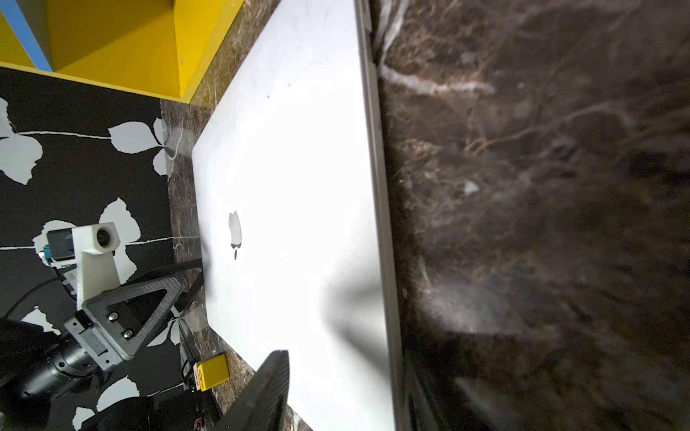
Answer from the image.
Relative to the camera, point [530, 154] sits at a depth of 6 centimeters.
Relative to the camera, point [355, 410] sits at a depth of 11 centimeters.
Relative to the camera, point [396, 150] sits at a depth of 10 centimeters.
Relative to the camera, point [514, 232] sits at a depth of 7 centimeters.
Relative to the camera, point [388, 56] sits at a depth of 9 centimeters.
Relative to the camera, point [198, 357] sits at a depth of 47 centimeters.
